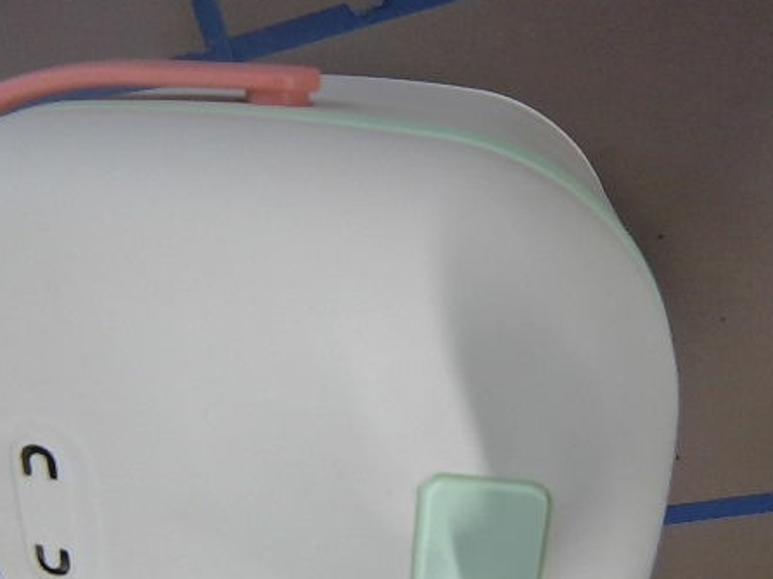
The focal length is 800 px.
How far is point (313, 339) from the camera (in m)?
0.149
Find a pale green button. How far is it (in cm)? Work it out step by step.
Pixel: (478, 524)
Endpoints: (414, 557), (540, 568)
Size in pixels = √((540 − 414)² + (568 − 557)²) = 126 px
Actual size ≈ 2.5 cm
Distance = focal length × actual size / size in pixels = 800 × 2.5 / 126 = 15.9 cm
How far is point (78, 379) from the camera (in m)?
0.159
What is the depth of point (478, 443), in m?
0.152
